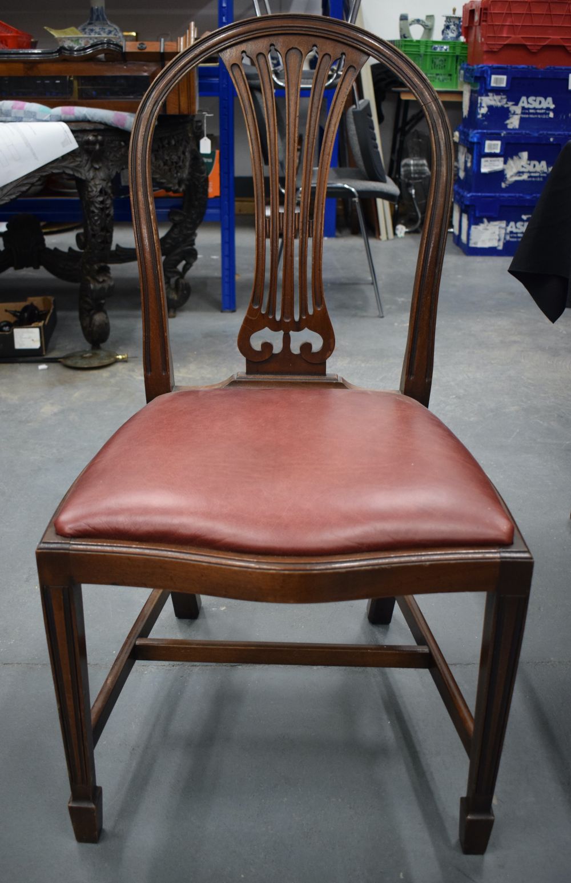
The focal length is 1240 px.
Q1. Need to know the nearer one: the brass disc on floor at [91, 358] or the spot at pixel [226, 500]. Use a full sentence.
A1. Comparing how far the brass disc on floor at [91, 358] and the spot at pixel [226, 500] are from the camera, the nearer is the spot at pixel [226, 500].

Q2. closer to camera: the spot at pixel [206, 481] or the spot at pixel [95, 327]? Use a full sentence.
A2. For the spot at pixel [206, 481] versus the spot at pixel [95, 327], closer to the camera is the spot at pixel [206, 481].

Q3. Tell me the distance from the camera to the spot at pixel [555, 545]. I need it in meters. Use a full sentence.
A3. From the look of it, the spot at pixel [555, 545] is 2.98 m from the camera.

